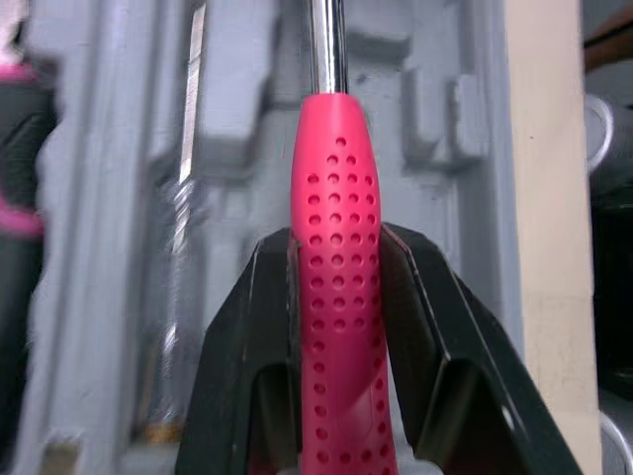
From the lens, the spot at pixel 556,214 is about 15 cm away.
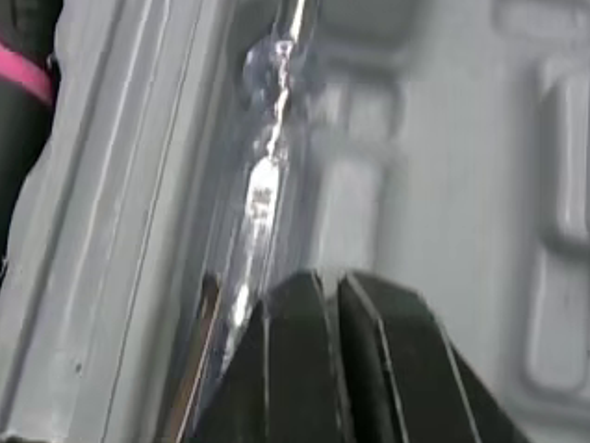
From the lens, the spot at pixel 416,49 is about 13 cm away.
